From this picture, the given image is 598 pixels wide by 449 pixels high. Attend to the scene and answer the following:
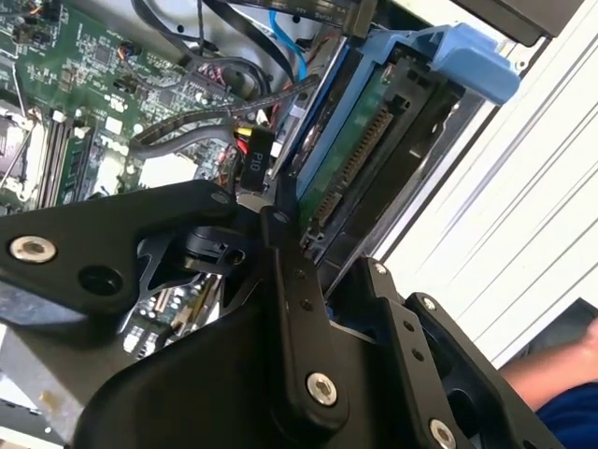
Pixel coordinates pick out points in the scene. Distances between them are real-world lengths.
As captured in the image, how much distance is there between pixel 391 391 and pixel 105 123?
0.343 meters

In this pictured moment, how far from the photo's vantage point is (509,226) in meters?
0.358

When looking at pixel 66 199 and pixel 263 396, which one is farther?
pixel 66 199

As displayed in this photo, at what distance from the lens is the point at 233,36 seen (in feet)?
0.981

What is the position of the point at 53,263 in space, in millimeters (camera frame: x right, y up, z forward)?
(-44, -7, 66)

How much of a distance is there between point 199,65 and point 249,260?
245 mm

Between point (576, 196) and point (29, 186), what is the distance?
52.5cm

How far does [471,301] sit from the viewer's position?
402 millimetres

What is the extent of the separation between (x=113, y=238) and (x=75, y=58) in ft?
1.023

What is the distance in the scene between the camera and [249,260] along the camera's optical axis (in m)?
0.112

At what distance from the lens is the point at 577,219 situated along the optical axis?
0.348 meters

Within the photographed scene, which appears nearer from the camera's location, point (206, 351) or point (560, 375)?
point (206, 351)

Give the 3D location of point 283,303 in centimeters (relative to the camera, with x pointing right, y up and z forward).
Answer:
(-0.3, -1.8, 8.1)

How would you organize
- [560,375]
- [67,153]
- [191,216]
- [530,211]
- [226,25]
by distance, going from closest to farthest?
1. [191,216]
2. [226,25]
3. [67,153]
4. [530,211]
5. [560,375]

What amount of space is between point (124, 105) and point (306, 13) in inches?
9.75

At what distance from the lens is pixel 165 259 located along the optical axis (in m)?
0.105

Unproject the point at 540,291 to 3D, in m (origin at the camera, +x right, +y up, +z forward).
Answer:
(0.257, -0.073, 0.388)

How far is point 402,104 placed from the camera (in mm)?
104

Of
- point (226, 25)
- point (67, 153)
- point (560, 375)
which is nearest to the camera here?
point (226, 25)

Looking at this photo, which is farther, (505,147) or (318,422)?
(505,147)

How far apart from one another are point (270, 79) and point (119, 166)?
16.5 centimetres

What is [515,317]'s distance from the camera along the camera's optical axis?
0.406 metres

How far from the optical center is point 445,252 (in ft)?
1.247
